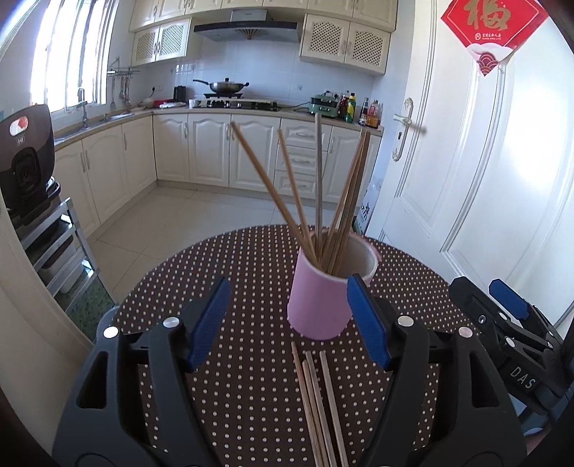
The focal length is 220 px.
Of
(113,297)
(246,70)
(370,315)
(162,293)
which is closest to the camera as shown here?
(370,315)

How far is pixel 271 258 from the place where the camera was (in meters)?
0.352

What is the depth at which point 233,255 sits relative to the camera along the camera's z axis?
0.344 meters

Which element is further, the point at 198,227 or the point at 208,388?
the point at 198,227

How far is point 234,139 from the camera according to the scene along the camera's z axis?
5.527ft

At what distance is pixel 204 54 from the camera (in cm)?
168.4

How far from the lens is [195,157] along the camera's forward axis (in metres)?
1.787

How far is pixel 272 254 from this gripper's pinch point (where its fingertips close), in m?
0.231

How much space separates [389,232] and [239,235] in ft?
2.017

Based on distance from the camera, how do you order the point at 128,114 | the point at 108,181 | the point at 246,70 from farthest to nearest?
the point at 246,70 → the point at 128,114 → the point at 108,181

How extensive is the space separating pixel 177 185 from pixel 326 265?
2076 mm

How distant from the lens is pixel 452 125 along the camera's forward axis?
1.459 feet

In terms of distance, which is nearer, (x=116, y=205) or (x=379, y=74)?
(x=116, y=205)

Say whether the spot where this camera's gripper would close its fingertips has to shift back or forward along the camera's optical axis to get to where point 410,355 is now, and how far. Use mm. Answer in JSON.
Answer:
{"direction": "back", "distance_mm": 75}

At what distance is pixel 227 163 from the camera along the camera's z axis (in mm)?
1805

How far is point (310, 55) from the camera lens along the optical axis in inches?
57.98

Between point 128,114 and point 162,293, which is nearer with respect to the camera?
point 162,293

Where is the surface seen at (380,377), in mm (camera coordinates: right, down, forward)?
(106, 180, 195)

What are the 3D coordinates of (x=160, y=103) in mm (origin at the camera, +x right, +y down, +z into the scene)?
(-1340, -1230, 1791)

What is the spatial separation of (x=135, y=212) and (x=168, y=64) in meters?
1.671

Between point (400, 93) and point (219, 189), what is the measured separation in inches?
67.02

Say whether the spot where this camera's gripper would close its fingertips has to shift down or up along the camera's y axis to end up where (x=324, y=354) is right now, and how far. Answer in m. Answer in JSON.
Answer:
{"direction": "down", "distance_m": 0.115}

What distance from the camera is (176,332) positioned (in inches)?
2.57

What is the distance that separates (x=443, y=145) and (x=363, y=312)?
63.2 cm

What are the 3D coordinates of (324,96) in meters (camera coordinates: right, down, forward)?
(0.291, -1.028, 1.598)

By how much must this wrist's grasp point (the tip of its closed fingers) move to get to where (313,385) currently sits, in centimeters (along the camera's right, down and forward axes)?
(2.5, 13.6, 5.4)

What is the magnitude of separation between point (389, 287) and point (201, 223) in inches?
57.97
